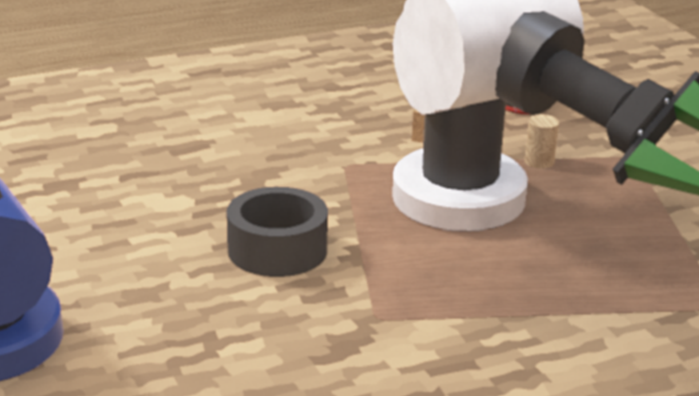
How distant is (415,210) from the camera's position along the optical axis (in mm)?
1444

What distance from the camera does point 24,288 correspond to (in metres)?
1.169

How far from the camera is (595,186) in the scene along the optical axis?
153.5 centimetres

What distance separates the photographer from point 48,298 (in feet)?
4.083

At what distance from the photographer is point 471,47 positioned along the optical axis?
1.135 metres

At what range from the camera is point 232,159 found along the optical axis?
157.7 centimetres

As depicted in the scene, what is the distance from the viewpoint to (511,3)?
3.790 feet

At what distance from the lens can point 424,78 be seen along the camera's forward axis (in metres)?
1.202

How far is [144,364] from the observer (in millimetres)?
1215
